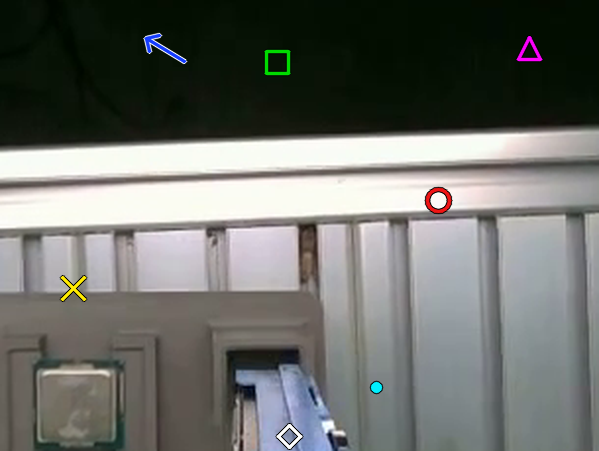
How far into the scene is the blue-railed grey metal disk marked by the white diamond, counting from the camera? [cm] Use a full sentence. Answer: The blue-railed grey metal disk marked by the white diamond has a depth from the camera of 17.9 cm.
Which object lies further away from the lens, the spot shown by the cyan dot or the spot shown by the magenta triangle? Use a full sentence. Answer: Between the spot shown by the cyan dot and the spot shown by the magenta triangle, the one lying at greater depth is the spot shown by the magenta triangle.
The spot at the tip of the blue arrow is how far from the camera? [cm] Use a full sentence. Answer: In camera coordinates, the spot at the tip of the blue arrow has a depth of 115.2 cm.
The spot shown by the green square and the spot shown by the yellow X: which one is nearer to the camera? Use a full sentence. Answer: Of the spot shown by the green square and the spot shown by the yellow X, the shallower in depth is the spot shown by the yellow X.
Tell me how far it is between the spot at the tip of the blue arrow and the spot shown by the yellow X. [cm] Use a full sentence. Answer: Measured in 3D, the distance from the spot at the tip of the blue arrow to the spot shown by the yellow X is 88.7 cm.
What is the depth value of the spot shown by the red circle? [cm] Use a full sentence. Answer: As far as I can tell, the spot shown by the red circle is 34.6 cm from the camera.
